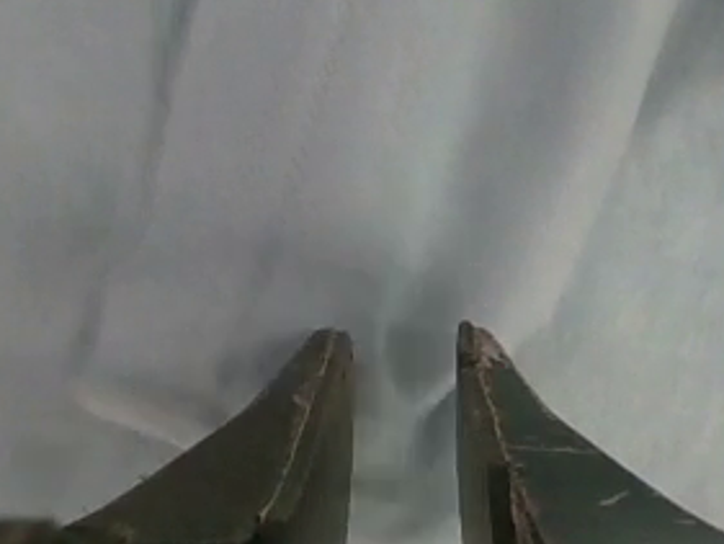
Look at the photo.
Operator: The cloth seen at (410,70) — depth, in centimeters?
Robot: Approx. 16.7 centimeters.
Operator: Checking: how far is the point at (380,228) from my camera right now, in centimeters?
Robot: Approx. 17.0 centimeters.
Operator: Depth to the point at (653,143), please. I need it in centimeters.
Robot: Approx. 17.5 centimeters.
